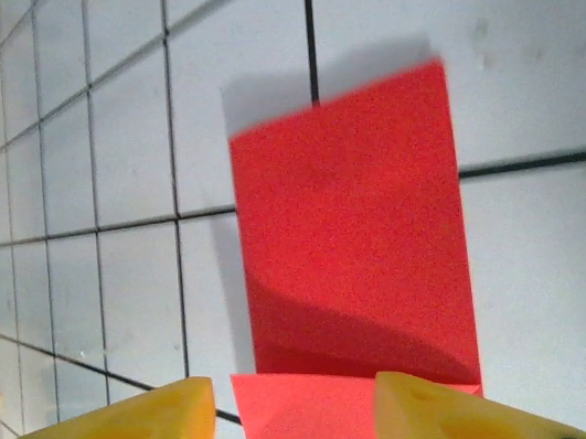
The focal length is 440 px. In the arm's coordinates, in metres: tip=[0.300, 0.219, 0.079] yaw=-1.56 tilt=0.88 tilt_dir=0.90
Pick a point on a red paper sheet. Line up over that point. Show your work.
Red paper sheet: at (308, 423)
Where the gripper would land: (430, 347)
Offset right in the picture ≈ -0.048 m
Offset up in the picture ≈ -0.034 m
Picture right, in the arm's axes = (cos(yaw), sin(yaw)) = (cos(-1.56), sin(-1.56)) = (0.011, -1.000)
Picture up, in the arm's axes = (-sin(yaw), cos(yaw)) = (1.000, 0.011)
Move = offset right · picture right + offset up · picture up = -0.048 · (0.011, -1.000) + (-0.034) · (1.000, 0.011) = (-0.035, 0.048) m
Goal = tip + move = (0.300, 0.219) + (-0.035, 0.048) = (0.265, 0.267) m
Distance to move = √((-0.035)² + 0.048²) = 0.059 m
Already lined up (within 0.02 m)? 0.059 ≥ 0.02, so no
